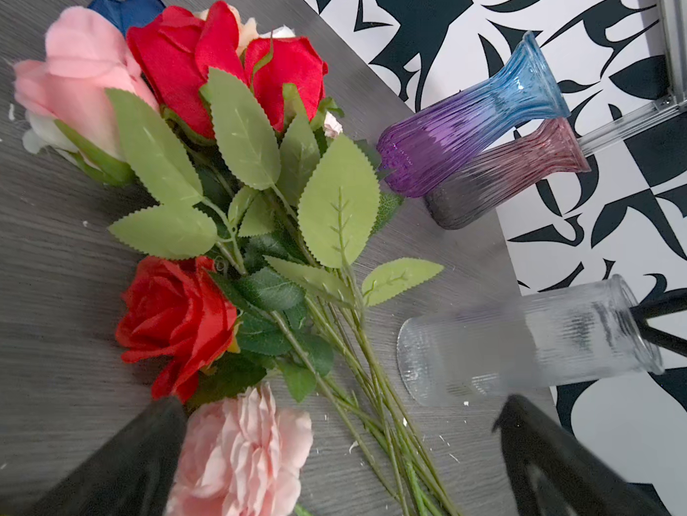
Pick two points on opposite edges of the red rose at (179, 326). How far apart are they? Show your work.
Real size ≈ 5.9 cm
Opposite edges: (121, 319), (233, 334)
Apparent size = sqrt((233 - 121)^2 + (334 - 319)^2) = 113 px
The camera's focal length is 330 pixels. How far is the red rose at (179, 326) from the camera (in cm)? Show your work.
Distance = focal length * real size / apparent size = 330 * 5.9 / 113 = 17.2 cm
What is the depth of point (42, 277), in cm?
16.8
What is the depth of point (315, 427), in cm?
25.1
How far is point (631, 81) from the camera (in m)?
0.696
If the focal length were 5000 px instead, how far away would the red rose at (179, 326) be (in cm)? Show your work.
Distance = focal length * real size / apparent size = 5000 * 5.9 / 113 = 261.1 cm
